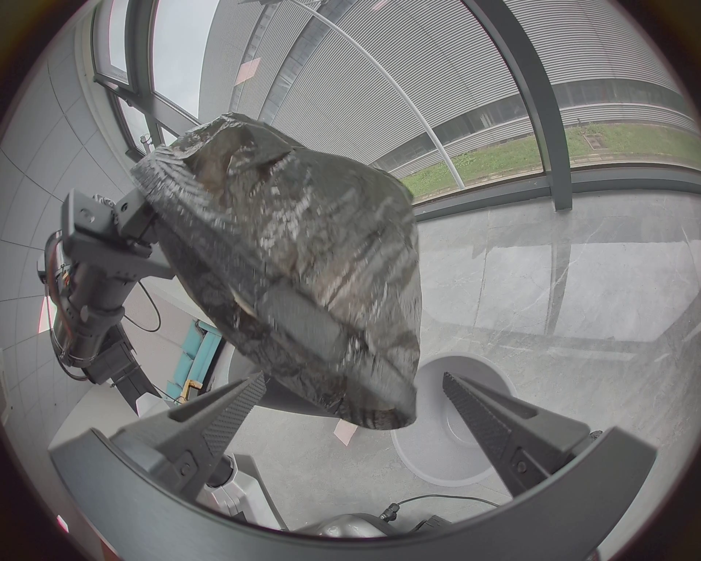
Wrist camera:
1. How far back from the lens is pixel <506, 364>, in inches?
14.7 in
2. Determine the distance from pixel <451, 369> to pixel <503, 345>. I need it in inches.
9.2 in
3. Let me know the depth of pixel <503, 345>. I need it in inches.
16.0 in
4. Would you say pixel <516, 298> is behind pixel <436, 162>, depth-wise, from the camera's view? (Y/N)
N
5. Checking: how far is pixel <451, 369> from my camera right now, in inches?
12.6 in
